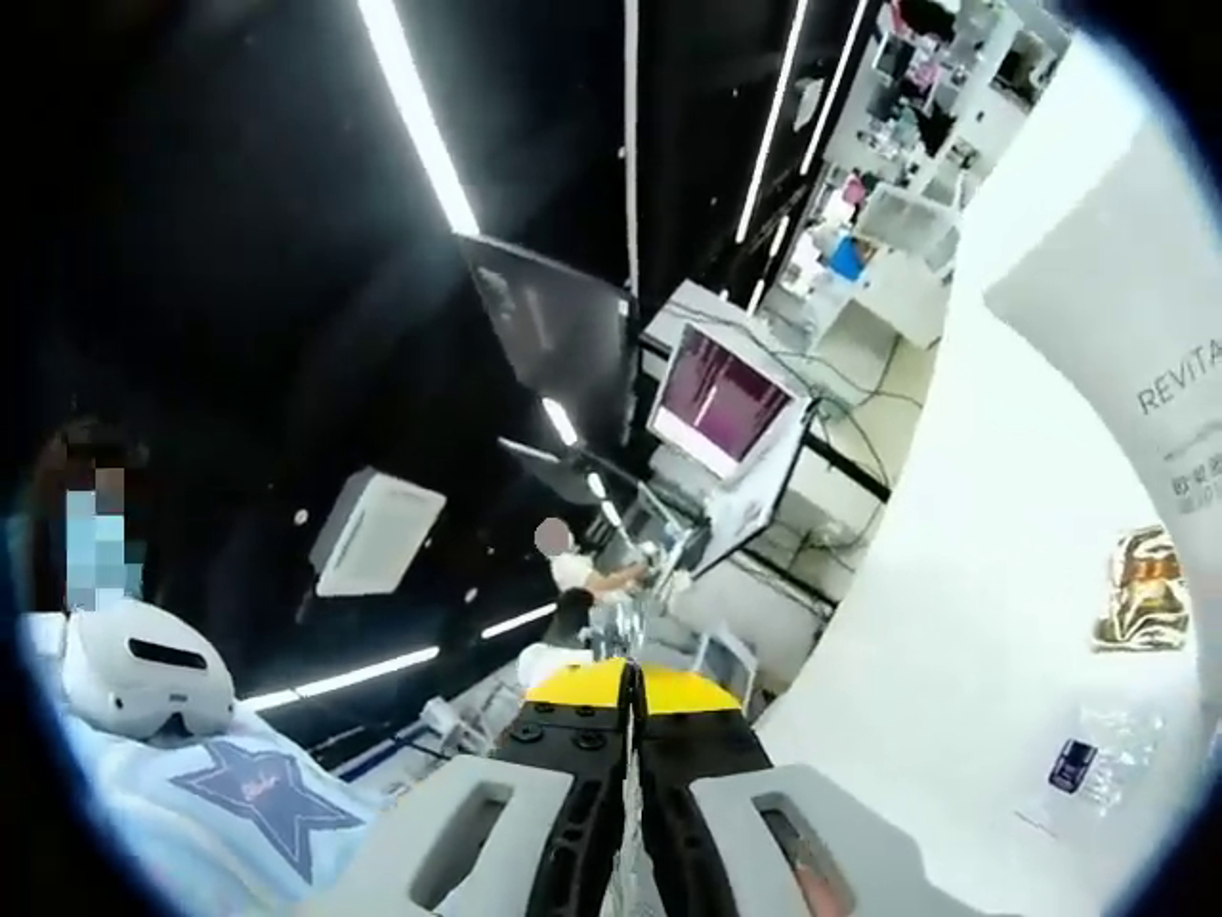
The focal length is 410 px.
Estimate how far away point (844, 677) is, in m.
0.301
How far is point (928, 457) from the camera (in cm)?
37.4
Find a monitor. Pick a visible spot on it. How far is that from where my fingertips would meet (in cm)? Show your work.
Where the fingertips would meet: pixel (670, 643), depth ≈ 12.8 cm
Monitor: pixel (718, 402), depth ≈ 73.4 cm
Ahead = object depth − fingertip depth = 73.4 − 12.8 = 60.6 cm
Right of the fingertips ≈ 14.1 cm
Down from the fingertips ≈ -19.8 cm
Distance = √(ahead² + right² + down²) = √(60.6² + 14.1² + (-19.8)²) = 65.3 cm
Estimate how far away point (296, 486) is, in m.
1.813
